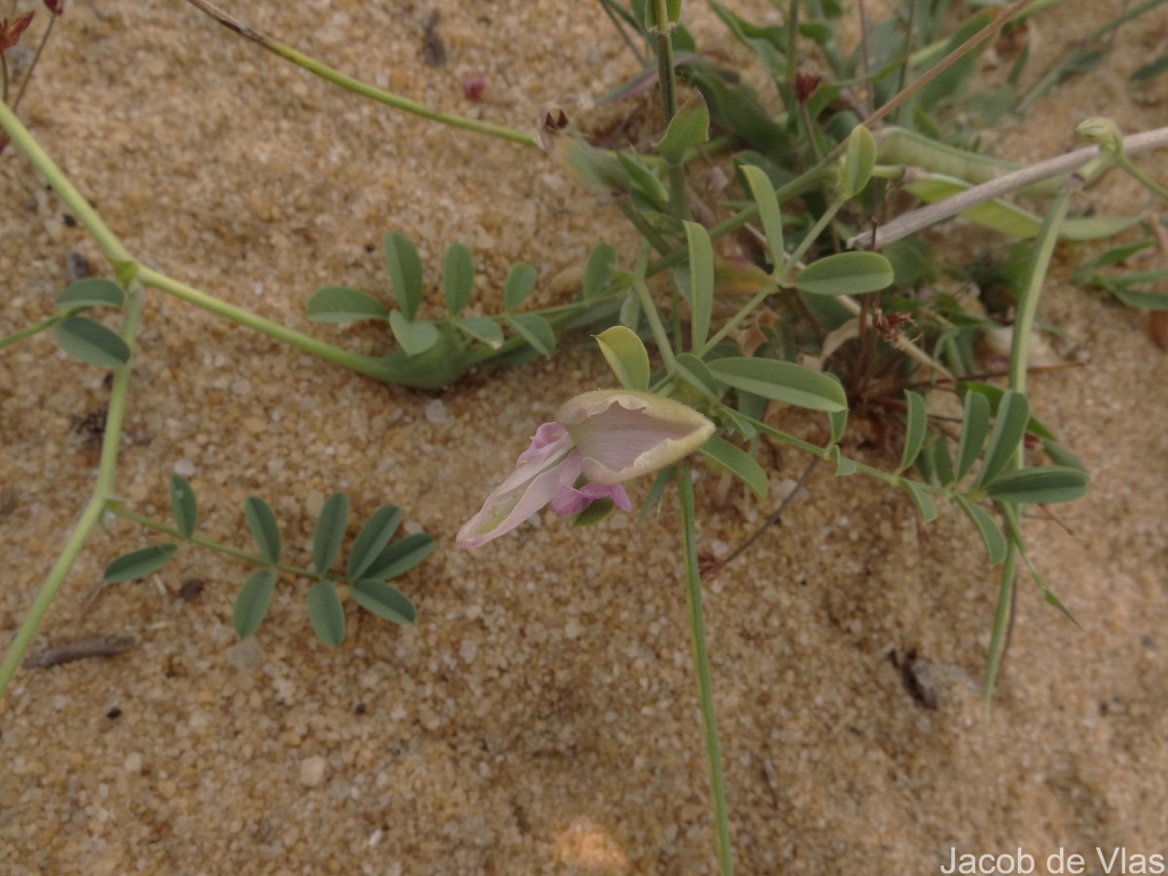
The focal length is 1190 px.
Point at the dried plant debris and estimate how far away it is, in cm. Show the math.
Location: (80, 650)
Endpoints: (23, 662), (133, 640)
Size in pixels = sqrt((133 - 23)**2 + (662 - 640)**2) = 112 px
Actual size ~ 1.4 cm
Depth = focal length * actual size / size in pixels = 1190 * 1.4 / 112 = 14.9 cm
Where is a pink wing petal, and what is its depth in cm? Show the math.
Location: (522, 487)
Endpoints: (468, 547), (568, 437)
Size in pixels = sqrt((568 - 468)**2 + (547 - 437)**2) = 149 px
Actual size ~ 1.4 cm
Depth = focal length * actual size / size in pixels = 1190 * 1.4 / 149 = 11.2 cm
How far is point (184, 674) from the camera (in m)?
0.148
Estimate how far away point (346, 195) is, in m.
0.164
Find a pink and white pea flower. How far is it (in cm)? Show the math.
Location: (589, 455)
Endpoints: (456, 541), (691, 408)
Size in pixels = sqrt((691 - 456)**2 + (541 - 408)**2) = 270 px
Actual size ~ 2.5 cm
Depth = focal length * actual size / size in pixels = 1190 * 2.5 / 270 = 11.0 cm
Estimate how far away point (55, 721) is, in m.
0.144
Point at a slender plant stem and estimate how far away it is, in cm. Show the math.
Location: (1017, 386)
Endpoints: (986, 706), (1063, 191)
Size in pixels = sqrt((1063 - 986)**2 + (706 - 191)**2) = 521 px
Actual size ~ 6.4 cm
Depth = focal length * actual size / size in pixels = 1190 * 6.4 / 521 = 14.6 cm
